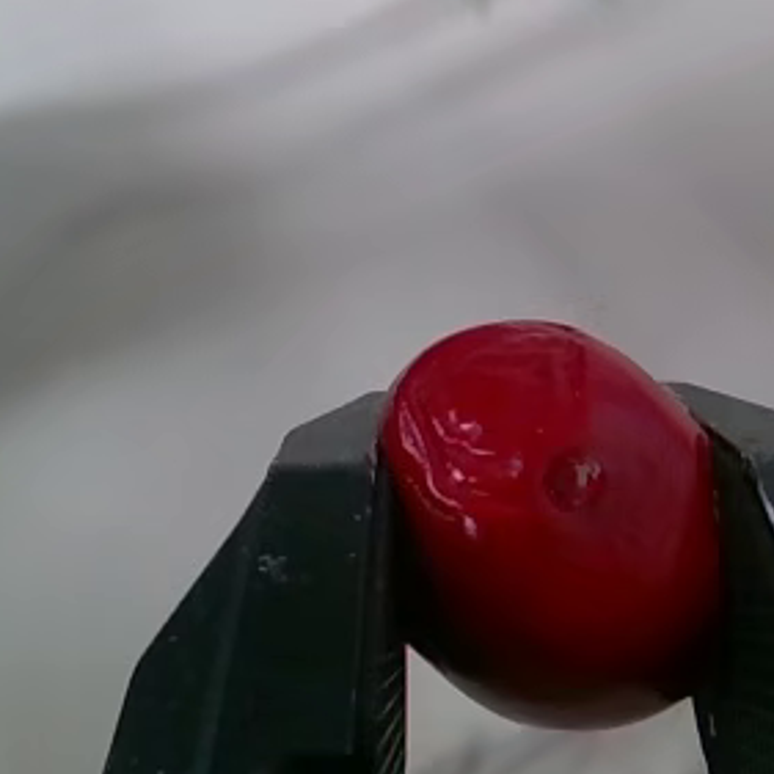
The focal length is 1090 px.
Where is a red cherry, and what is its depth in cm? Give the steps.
Location: (552, 475)
Opposite edges: (534, 322), (569, 726)
Size in pixels = √((569 - 534)² + (726 - 322)²) = 406 px
Physical size ≈ 3.0 cm
Distance from the camera = focal length × physical size / size in pixels = 1090 × 3.0 / 406 = 8.1 cm
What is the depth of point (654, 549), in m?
0.074
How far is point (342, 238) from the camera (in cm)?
25.7
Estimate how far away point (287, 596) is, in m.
0.065
